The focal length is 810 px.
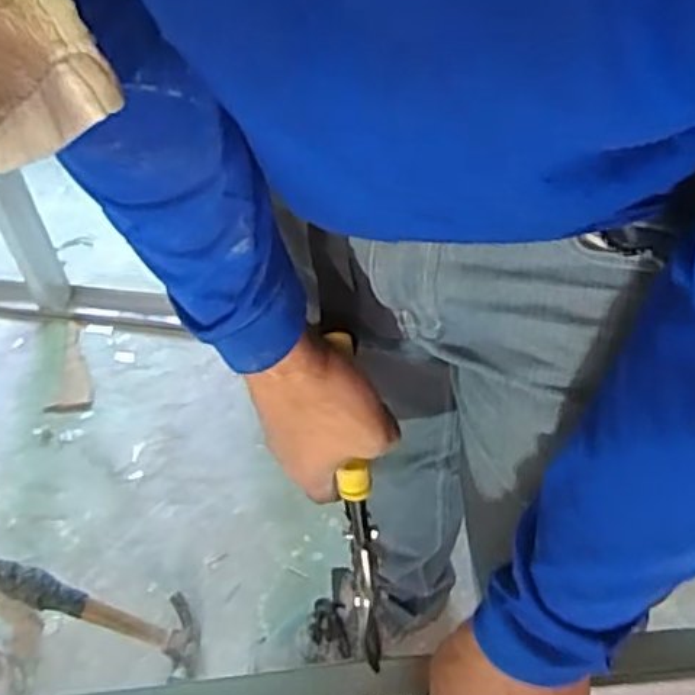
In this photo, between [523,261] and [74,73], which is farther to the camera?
[523,261]

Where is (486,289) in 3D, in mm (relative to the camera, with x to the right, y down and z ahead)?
(73, -30, 421)

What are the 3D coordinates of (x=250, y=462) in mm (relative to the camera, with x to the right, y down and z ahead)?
(-152, 183, 1275)

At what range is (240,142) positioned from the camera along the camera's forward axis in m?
0.391

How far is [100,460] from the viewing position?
1338 mm

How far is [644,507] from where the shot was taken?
31.3cm

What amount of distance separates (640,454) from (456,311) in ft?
0.503

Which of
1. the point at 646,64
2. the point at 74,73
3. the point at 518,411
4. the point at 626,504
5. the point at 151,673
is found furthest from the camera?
the point at 151,673

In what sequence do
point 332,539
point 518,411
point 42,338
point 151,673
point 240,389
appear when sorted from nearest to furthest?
point 518,411, point 151,673, point 332,539, point 240,389, point 42,338

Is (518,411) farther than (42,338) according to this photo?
No

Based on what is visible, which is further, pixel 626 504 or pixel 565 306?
pixel 565 306

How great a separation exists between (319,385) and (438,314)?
77 millimetres

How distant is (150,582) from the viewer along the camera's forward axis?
3.819 feet

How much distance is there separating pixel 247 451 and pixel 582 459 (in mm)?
978

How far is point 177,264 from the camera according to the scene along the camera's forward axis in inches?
15.86

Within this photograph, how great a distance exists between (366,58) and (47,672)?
3.581 ft

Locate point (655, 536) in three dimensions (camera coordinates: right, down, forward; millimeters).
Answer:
(126, 77, 318)

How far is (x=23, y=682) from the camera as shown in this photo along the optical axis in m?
1.091

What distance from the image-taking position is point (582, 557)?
0.359 meters

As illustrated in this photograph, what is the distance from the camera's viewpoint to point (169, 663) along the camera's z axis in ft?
3.495

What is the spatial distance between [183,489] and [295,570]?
23.3 centimetres

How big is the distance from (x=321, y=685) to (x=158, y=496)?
2.541 ft

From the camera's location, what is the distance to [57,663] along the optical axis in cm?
110.0
